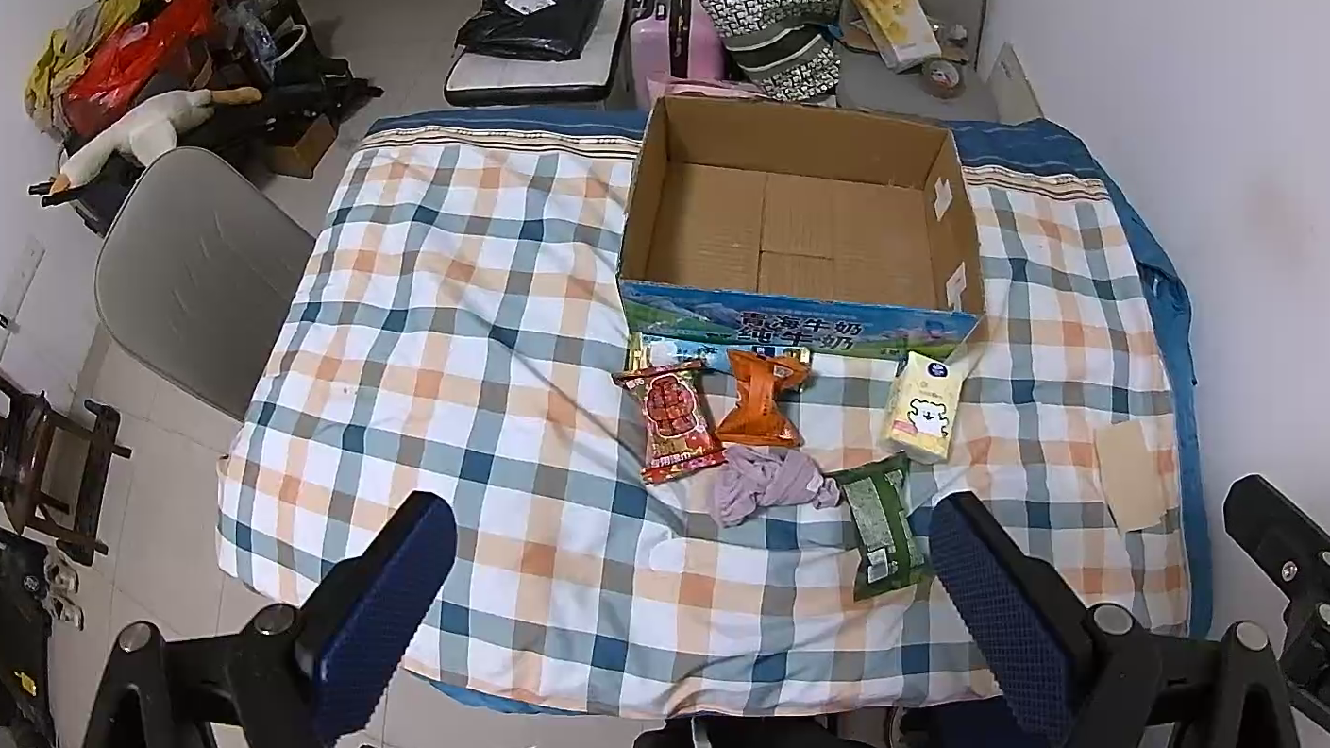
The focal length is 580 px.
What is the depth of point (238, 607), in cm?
102.9
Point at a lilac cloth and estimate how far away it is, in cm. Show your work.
Pixel: (760, 477)
Opposite edges: (713, 488), (818, 468)
Size in the image = sqrt((818 - 713)^2 + (488 - 468)^2) = 107 px
Actual size: about 9.2 cm
Distance = focal length * actual size / size in the image = 580 * 9.2 / 107 = 49.9 cm
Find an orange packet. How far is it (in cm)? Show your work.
Pixel: (755, 422)
Opposite edges: (757, 445), (768, 358)
Size in the image = sqrt((768 - 757)^2 + (445 - 358)^2) = 88 px
Actual size: about 7.9 cm
Distance = focal length * actual size / size in the image = 580 * 7.9 / 88 = 52.1 cm
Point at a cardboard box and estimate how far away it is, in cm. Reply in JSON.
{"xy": [828, 230], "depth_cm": 62.7}
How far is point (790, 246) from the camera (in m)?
0.62
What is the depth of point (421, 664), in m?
0.41
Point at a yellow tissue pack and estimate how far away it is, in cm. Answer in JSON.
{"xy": [928, 388], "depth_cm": 50.4}
